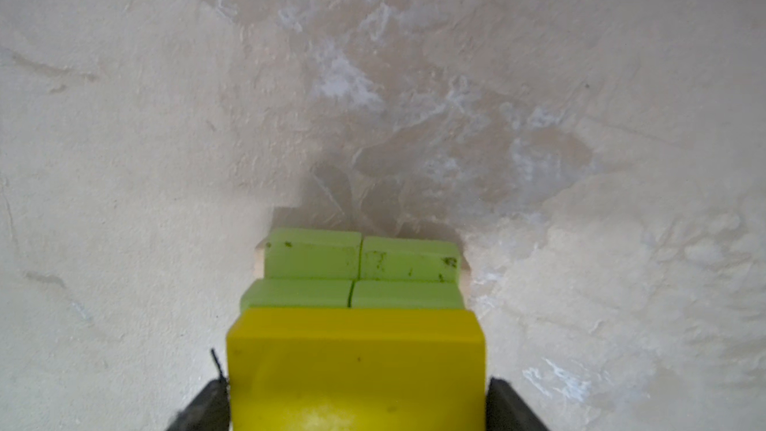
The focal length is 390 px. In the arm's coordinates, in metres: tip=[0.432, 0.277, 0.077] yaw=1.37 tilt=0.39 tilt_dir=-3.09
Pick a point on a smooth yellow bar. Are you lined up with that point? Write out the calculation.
Smooth yellow bar: at (346, 382)
Where the gripper would land: (352, 410)
Offset right in the image: about -0.001 m
Offset up in the image: about 0.009 m
Image right, in the arm's axes = (cos(yaw), sin(yaw)) = (cos(1.37), sin(1.37)) = (0.199, 0.980)
Image up, in the arm's axes = (-sin(yaw), cos(yaw)) = (-0.980, 0.199)
Move = offset right * image right + offset up * image up = -0.001 * (0.199, 0.980) + 0.009 * (-0.980, 0.199) = (-0.009, 0.001) m
New position = tip + move = (0.432, 0.277) + (-0.009, 0.001) = (0.423, 0.278) m
Length of the move = sqrt((-0.009)^2 + 0.001^2) = 0.009 m
Lined up (within 0.02 m)? 0.009 < 0.02, so yes
